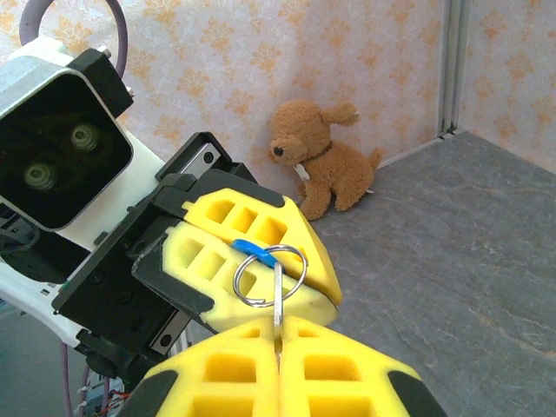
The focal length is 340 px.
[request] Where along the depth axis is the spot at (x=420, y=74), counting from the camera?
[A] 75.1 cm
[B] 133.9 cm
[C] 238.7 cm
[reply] [A] 75.1 cm
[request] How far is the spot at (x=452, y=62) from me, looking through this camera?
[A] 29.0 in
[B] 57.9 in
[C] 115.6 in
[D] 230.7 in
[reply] [A] 29.0 in
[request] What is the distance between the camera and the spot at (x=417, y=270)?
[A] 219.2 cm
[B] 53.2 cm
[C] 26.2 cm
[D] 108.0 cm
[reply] [B] 53.2 cm
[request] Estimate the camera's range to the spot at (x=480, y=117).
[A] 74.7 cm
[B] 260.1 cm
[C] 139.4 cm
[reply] [A] 74.7 cm
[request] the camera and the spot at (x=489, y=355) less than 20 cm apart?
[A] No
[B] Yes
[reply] [A] No
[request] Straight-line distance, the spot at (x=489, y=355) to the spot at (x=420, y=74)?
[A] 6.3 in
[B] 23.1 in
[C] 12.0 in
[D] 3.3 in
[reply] [B] 23.1 in
